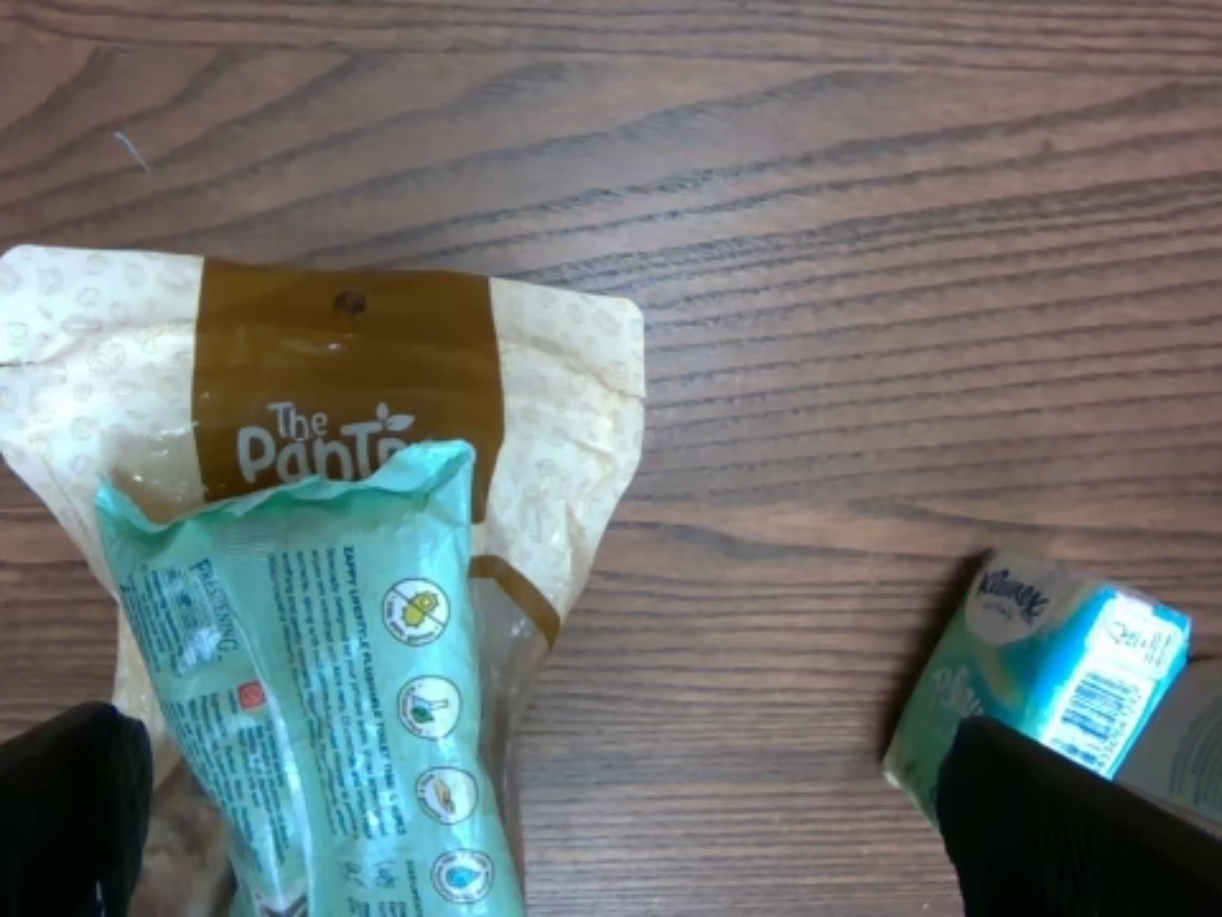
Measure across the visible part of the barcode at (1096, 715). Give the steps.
Real size ≈ 1.5 cm
Opposite edges: (1068, 700), (1129, 733)
Size in pixels = √((1129 - 1068)² + (733 - 700)²) = 69 px
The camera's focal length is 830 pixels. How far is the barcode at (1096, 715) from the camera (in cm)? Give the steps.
Depth = focal length · real size / size in pixels = 830 · 1.5 / 69 = 18.0 cm
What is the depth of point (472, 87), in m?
0.218
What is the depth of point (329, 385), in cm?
18.4
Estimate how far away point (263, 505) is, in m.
0.160
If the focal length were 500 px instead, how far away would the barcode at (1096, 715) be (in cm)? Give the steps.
Depth = focal length · real size / size in pixels = 500 · 1.5 / 69 = 10.9 cm
